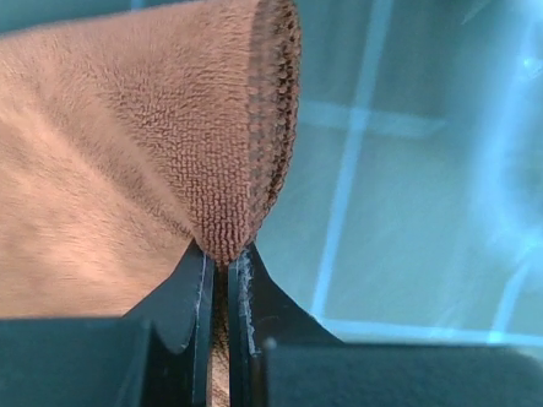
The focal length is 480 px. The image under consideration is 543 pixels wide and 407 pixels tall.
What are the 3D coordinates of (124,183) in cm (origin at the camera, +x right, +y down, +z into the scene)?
(-5.3, -0.7, 16.8)

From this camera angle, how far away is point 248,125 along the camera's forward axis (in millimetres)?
128

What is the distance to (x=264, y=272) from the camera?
113 mm

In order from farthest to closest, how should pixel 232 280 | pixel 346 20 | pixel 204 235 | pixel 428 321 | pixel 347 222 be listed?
pixel 428 321
pixel 347 222
pixel 346 20
pixel 204 235
pixel 232 280

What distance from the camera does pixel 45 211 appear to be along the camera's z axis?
0.195 meters

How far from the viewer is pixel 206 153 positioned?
0.134m

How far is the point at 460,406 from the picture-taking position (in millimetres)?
33

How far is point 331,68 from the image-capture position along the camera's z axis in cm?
21.9

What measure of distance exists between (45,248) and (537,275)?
0.254m

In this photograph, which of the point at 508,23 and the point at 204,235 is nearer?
the point at 204,235

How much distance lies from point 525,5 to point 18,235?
0.251 metres

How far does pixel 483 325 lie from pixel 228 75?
221mm

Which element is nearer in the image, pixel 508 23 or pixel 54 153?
pixel 54 153

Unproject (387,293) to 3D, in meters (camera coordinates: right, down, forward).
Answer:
(0.061, 0.048, 0.261)

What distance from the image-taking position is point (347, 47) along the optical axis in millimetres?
217

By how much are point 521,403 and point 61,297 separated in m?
0.210

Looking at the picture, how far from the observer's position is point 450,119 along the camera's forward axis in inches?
9.32

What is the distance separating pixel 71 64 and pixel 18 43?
31mm

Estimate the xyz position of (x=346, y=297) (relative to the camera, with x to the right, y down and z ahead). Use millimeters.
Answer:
(39, 49, 258)

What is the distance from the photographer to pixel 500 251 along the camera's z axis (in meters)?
0.265

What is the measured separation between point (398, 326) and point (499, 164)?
9.9 centimetres

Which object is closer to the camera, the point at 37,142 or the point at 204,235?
the point at 204,235

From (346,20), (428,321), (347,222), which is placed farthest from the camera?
(428,321)
